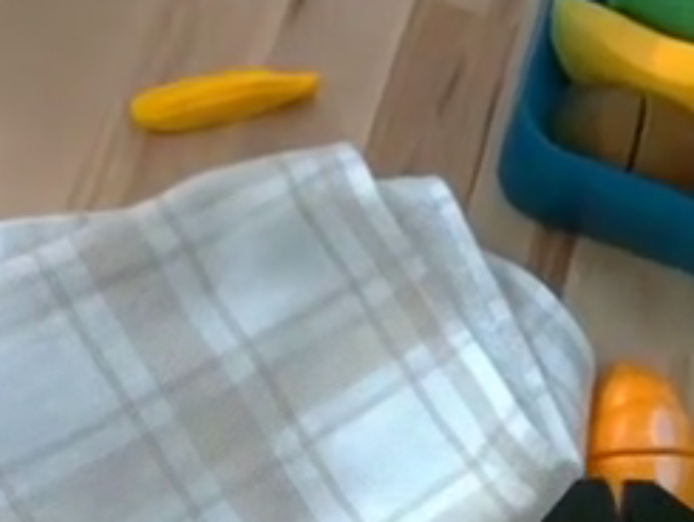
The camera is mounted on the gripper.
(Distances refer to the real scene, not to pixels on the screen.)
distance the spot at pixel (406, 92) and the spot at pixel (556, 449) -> 16.1 cm
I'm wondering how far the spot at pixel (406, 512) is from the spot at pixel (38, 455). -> 10.6 cm
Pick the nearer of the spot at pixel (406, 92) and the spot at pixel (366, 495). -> The spot at pixel (366, 495)
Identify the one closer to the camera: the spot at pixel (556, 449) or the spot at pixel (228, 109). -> The spot at pixel (556, 449)
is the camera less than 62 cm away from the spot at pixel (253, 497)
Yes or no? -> Yes
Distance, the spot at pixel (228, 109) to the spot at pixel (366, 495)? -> 14.6 cm
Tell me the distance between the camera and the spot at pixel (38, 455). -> 27.9 cm
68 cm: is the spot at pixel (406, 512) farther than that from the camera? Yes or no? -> No
